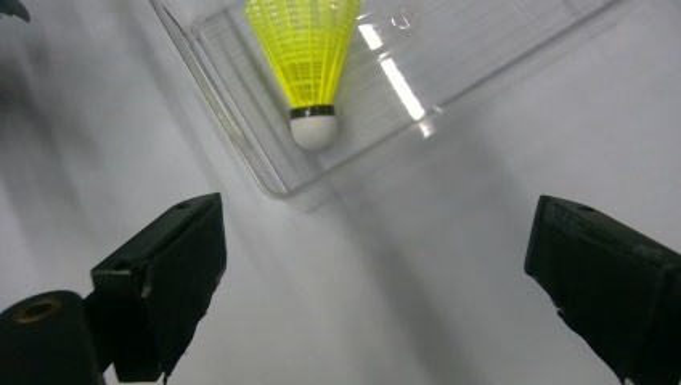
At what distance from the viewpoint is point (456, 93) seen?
221 millimetres

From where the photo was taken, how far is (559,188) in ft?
0.697

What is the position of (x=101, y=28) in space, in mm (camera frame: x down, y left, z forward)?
(-112, 160, 233)

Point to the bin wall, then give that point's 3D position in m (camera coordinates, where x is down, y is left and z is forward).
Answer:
(233, 121), at (-0.046, 0.067, 0.222)

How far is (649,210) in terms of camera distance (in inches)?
8.24

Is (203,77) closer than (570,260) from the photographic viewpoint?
No

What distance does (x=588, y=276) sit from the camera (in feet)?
0.238

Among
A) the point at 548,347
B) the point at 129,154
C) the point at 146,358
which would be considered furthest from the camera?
the point at 129,154

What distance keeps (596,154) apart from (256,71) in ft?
0.726

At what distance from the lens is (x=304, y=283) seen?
20.7 centimetres

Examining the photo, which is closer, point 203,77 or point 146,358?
point 146,358

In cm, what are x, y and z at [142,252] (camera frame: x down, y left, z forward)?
(1.1, 3.5, 6.2)

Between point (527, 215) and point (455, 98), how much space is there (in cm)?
8.5

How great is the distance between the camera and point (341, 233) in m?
0.211

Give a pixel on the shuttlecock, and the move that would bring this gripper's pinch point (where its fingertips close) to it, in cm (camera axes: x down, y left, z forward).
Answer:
[310,55], offset (-8.3, 2.4, 7.6)

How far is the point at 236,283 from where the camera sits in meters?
0.208

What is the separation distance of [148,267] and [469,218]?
0.616 feet

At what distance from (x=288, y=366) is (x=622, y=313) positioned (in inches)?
6.96

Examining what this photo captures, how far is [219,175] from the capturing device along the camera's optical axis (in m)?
0.218
